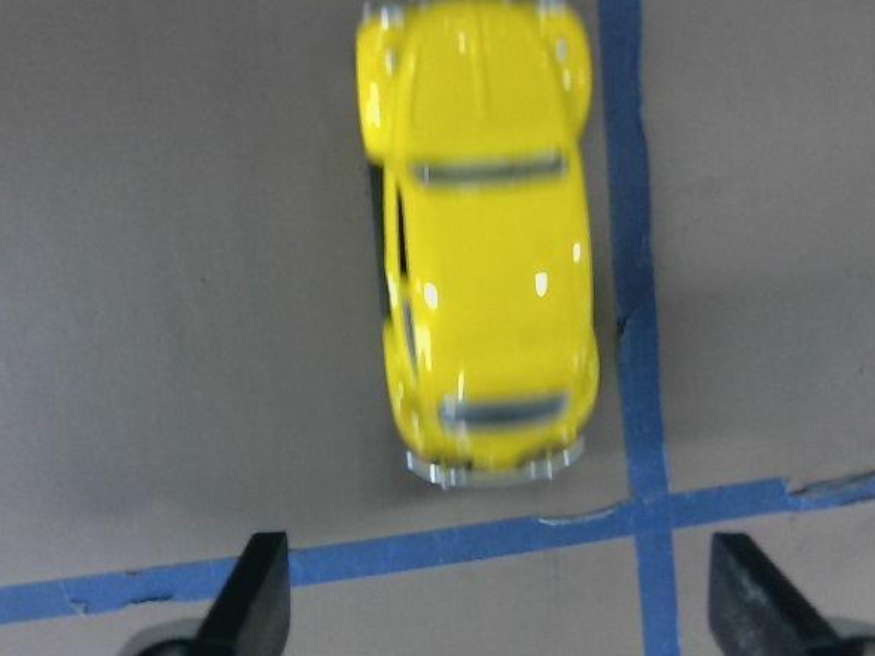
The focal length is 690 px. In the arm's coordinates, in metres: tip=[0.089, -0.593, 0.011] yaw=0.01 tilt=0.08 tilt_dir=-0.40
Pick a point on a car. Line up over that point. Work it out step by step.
Car: at (475, 76)
Going straight down, the gripper lands at: (485, 518)
Error right in the picture ≈ -0.005 m
Error up in the picture ≈ 0.102 m
Picture right, in the arm's axes = (cos(yaw), sin(yaw)) = (cos(0.01), sin(0.01)) = (1.000, 0.010)
Picture up, in the arm's axes = (-sin(yaw), cos(yaw)) = (-0.010, 1.000)
Move = error right × picture right + error up × picture up = -0.005 × (1.000, 0.010) + 0.102 × (-0.010, 1.000) = (-0.006, 0.102) m
Target = tip + move = (0.089, -0.593) + (-0.006, 0.102) = (0.083, -0.491) m
Length of the move = √((-0.006)² + 0.102²) = 0.102 m
Already lined up (within 0.02 m)? 0.102 ≥ 0.02, so no
